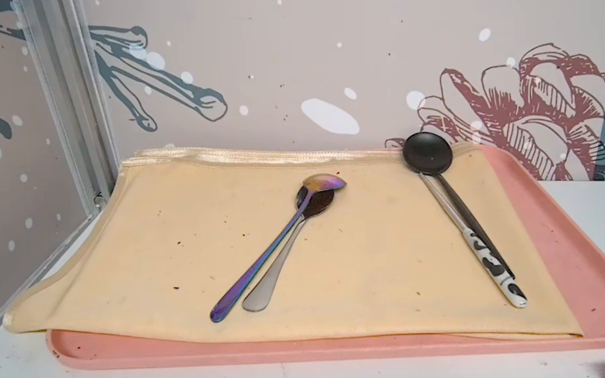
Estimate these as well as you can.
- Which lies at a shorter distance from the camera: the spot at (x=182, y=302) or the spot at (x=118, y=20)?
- The spot at (x=182, y=302).
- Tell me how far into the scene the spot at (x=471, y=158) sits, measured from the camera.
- 47.3 centimeters.
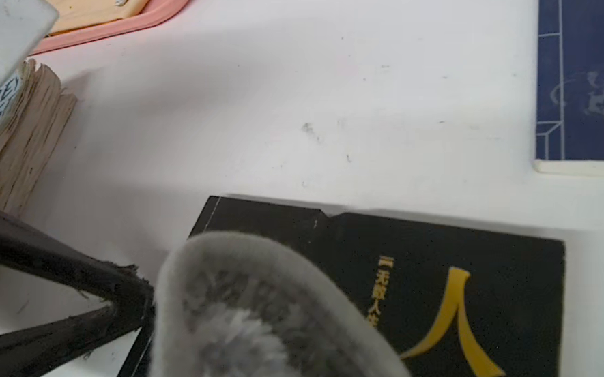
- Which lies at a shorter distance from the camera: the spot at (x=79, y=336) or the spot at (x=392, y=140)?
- The spot at (x=79, y=336).
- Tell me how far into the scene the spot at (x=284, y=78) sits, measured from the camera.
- 24.1 centimeters.
